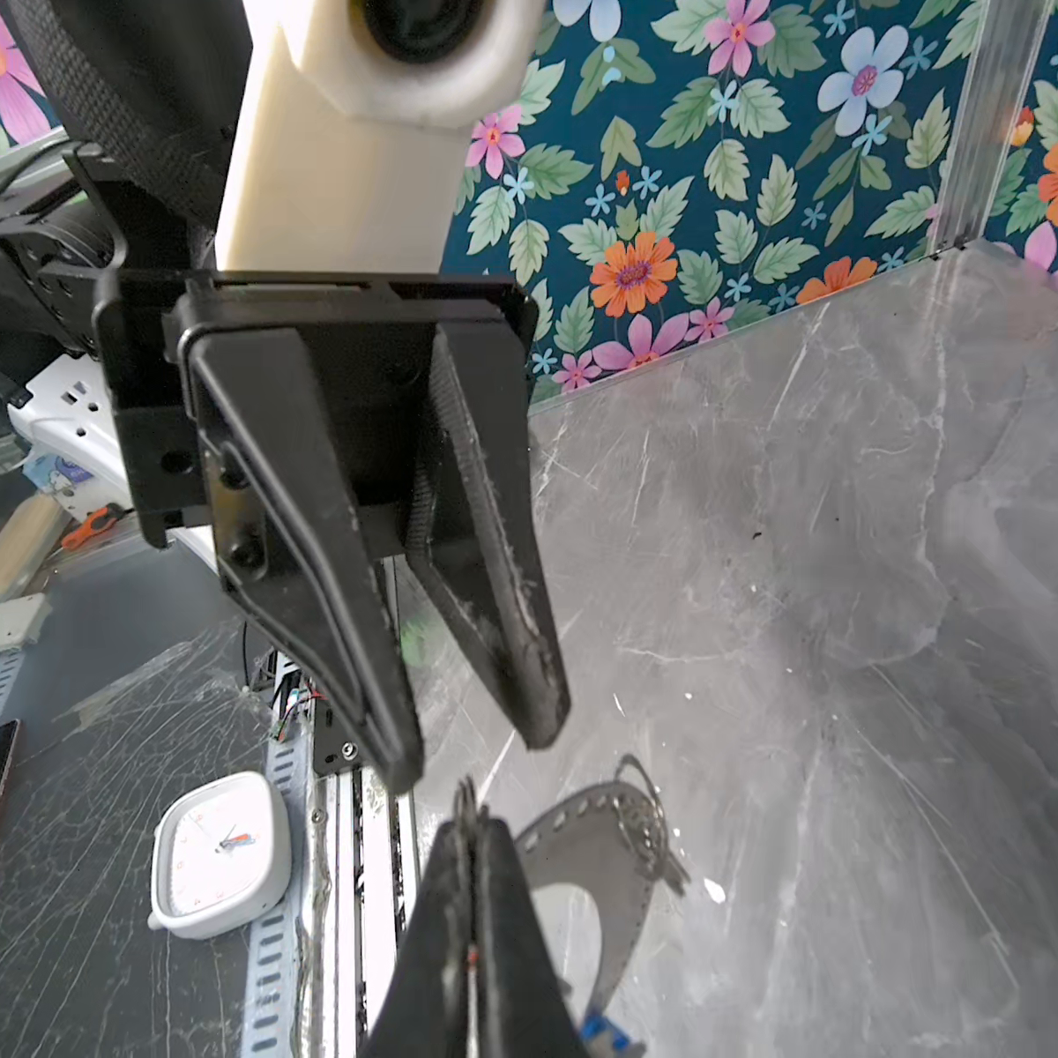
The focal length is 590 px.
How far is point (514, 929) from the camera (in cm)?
7.0
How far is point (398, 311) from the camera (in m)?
0.130
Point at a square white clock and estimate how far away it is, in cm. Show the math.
Pixel: (220, 860)
Edge pixels: (154, 850), (292, 860)
Span in the image = sqrt((292 - 154)**2 + (860 - 850)**2) = 138 px
Real span ~ 10.4 cm
Depth = focal length * real span / span in the image = 590 * 10.4 / 138 = 44.5 cm
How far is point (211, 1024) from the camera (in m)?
0.397
